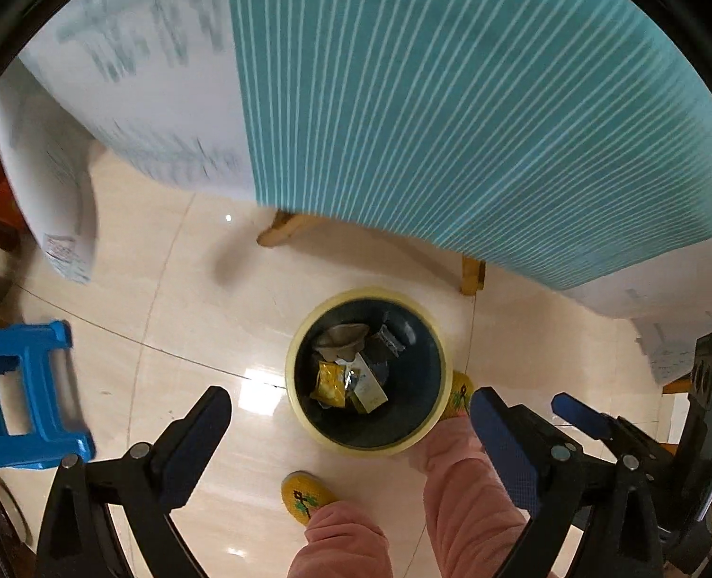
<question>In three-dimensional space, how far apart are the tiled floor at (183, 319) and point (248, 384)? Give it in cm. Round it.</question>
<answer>approximately 21 centimeters</answer>
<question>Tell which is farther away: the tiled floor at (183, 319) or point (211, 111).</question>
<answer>the tiled floor at (183, 319)</answer>
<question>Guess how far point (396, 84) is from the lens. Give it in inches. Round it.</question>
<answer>approximately 3 inches</answer>
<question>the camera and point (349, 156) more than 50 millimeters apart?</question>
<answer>yes</answer>
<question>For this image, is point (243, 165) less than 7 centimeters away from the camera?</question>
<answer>no</answer>
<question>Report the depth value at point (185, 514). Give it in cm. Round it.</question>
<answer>approximately 46 centimeters</answer>
